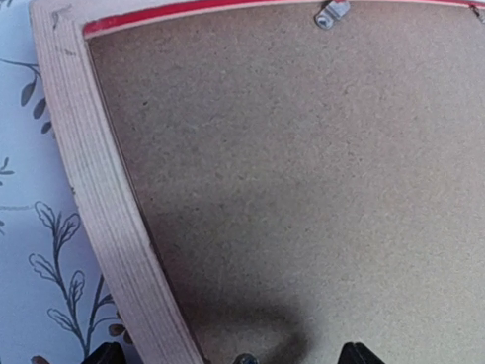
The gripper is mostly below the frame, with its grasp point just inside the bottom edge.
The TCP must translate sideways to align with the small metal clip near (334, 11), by 4.5 centimetres to the right.
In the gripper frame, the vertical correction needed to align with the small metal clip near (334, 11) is 10.3 centimetres up.
